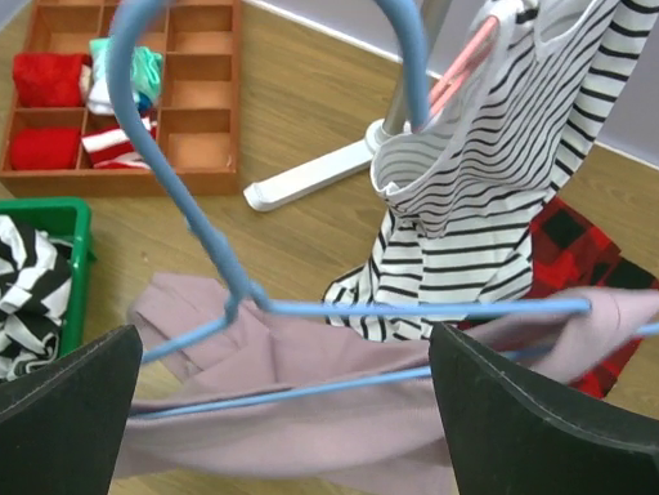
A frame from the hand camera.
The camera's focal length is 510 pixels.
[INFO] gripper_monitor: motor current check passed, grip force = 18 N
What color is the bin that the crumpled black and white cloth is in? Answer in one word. Green
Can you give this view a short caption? Sorting and hanging clothes
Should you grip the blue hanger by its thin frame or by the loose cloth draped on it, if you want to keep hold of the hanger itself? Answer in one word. Frame
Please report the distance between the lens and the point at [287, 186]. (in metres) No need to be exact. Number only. 0.58
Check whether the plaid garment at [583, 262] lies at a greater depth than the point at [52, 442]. yes
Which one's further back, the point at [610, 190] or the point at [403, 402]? point at [610, 190]
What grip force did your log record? The log recorded a grip force of 18 N.
